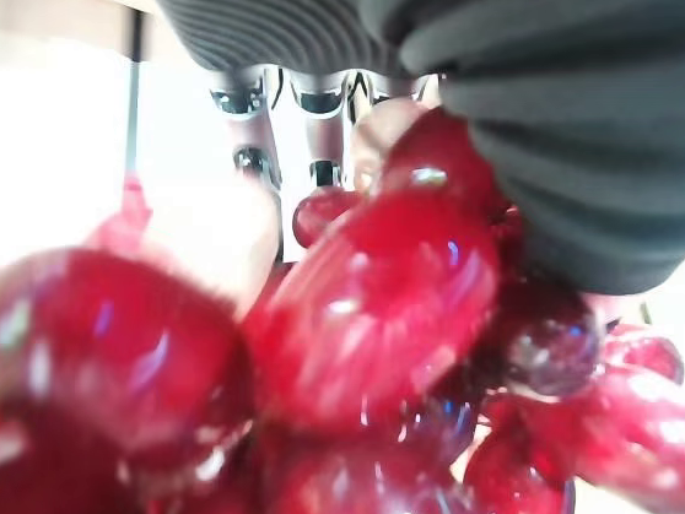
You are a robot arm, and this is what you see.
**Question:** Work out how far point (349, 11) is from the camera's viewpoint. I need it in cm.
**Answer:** 6.8 cm

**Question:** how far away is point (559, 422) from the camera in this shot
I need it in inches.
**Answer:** 3.1 in

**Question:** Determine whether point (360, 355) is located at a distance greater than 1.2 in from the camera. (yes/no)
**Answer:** yes

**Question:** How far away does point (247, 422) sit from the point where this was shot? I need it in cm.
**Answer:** 6.8 cm

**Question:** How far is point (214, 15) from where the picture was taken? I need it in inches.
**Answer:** 2.7 in

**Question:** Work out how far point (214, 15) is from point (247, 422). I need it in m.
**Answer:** 0.072 m

